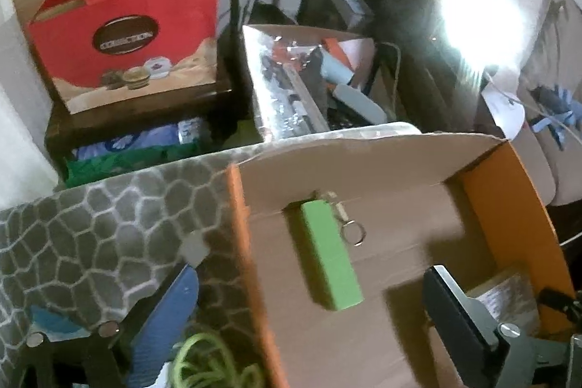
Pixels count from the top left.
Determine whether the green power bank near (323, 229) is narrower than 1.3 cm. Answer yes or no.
No
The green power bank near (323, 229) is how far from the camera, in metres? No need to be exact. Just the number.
0.25
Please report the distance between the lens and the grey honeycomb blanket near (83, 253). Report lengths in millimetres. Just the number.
208
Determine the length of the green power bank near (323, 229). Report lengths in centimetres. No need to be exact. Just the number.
10
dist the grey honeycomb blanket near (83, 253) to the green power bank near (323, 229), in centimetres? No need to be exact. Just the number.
22
